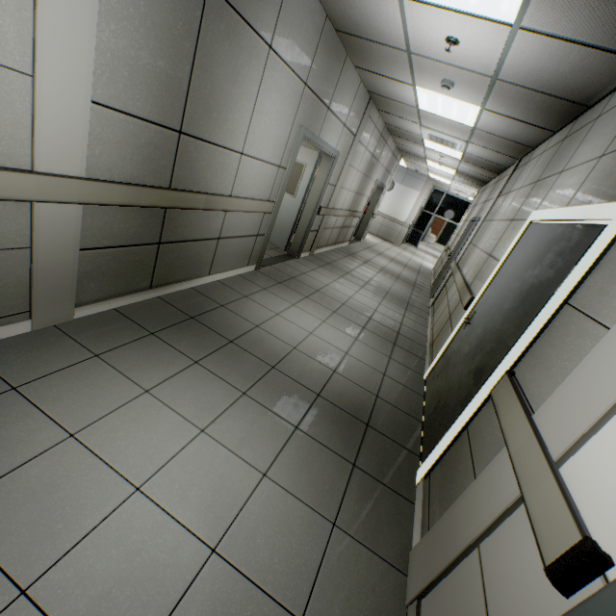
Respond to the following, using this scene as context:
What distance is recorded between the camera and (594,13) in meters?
2.04

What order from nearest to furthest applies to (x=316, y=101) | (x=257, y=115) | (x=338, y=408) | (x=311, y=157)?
(x=338, y=408) < (x=257, y=115) < (x=316, y=101) < (x=311, y=157)

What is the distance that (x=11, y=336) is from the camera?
214 cm

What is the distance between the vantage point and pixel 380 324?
16.4 ft

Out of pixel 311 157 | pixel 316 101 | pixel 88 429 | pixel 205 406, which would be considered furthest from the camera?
pixel 311 157

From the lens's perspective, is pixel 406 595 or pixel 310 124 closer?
pixel 406 595

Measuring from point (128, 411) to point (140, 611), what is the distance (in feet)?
3.42

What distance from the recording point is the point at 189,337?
9.41 feet

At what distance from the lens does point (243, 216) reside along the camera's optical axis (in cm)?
402

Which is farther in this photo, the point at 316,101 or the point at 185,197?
the point at 316,101

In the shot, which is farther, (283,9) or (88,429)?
(283,9)

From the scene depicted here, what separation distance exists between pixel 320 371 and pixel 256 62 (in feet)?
10.1

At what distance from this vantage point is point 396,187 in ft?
47.7

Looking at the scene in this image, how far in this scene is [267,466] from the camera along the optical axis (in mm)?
2002

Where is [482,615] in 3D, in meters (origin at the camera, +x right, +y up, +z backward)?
(0.64, -1.13, -1.13)

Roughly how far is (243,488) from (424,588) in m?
1.05

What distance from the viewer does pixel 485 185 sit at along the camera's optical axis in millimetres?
9766

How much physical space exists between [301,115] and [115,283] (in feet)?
10.4

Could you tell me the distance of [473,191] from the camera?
12.2m

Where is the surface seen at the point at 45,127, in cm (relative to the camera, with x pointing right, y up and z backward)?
(-149, 103, -175)

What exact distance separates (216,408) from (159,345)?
0.82 m

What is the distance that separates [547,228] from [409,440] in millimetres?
2128

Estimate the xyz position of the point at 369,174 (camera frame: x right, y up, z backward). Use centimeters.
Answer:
(169, 369, -852)
